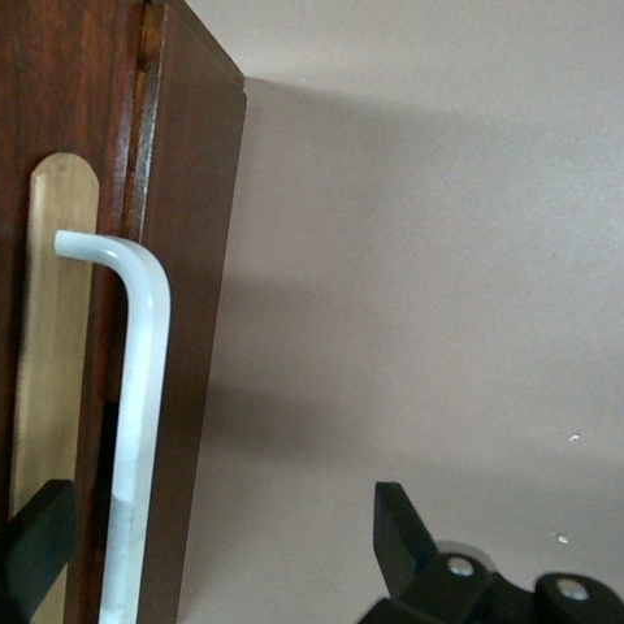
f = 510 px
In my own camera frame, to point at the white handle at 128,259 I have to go up.
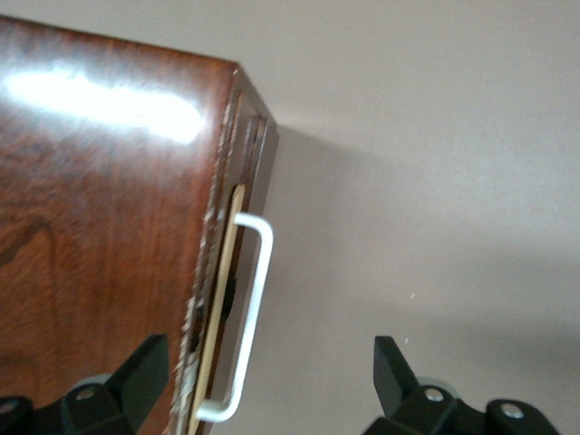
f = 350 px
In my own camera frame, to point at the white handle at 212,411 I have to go down.
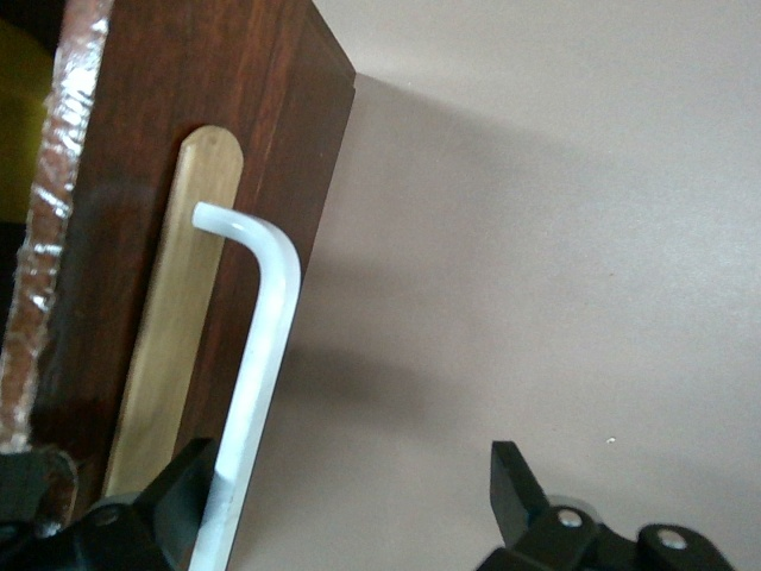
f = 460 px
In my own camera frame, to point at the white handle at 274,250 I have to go up.
